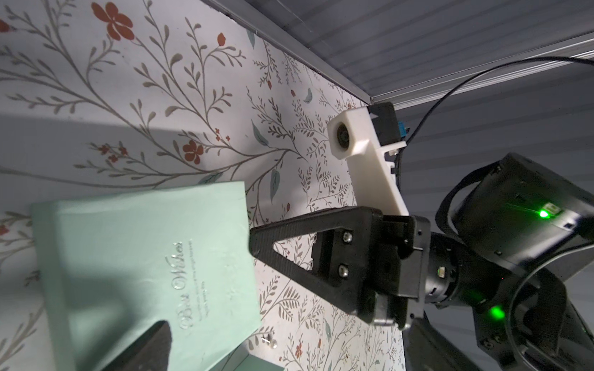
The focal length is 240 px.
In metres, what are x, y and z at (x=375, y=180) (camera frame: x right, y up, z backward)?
(0.059, 0.003, -0.183)

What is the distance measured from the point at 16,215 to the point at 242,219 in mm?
97

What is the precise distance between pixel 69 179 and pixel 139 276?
0.06 metres

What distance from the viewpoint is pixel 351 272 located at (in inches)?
5.99

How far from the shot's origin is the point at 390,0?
297 millimetres

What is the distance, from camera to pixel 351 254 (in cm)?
15.4

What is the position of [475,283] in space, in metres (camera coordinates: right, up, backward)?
(0.136, -0.070, -0.186)

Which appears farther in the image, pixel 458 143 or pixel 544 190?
pixel 458 143

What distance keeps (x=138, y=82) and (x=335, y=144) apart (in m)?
0.14

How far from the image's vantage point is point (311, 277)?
0.15 m

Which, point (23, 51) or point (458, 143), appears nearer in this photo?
point (23, 51)

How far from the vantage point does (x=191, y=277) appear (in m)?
0.12

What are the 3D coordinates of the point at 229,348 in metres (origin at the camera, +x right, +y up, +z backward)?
(-0.038, -0.085, -0.129)

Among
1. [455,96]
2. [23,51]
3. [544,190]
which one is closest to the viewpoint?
[23,51]

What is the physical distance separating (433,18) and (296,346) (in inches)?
16.77

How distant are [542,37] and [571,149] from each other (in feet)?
0.71

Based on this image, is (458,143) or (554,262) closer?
(554,262)

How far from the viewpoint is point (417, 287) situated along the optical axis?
0.457 ft

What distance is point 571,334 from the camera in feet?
0.54

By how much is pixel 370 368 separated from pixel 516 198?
16.11 inches

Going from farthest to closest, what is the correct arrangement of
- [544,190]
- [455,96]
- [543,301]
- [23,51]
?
[455,96] → [543,301] → [544,190] → [23,51]

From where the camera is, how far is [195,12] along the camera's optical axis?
17.7cm

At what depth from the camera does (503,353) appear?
0.17 m
